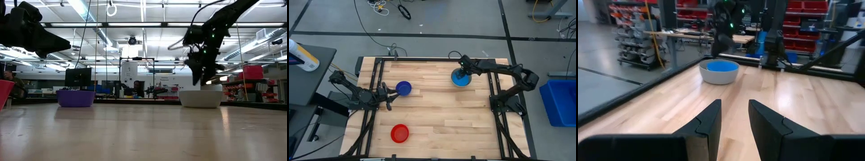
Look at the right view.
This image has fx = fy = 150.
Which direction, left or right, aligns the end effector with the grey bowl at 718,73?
It's left for the grey bowl at 718,73.

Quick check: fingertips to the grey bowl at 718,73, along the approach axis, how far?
Something like 397 millimeters.

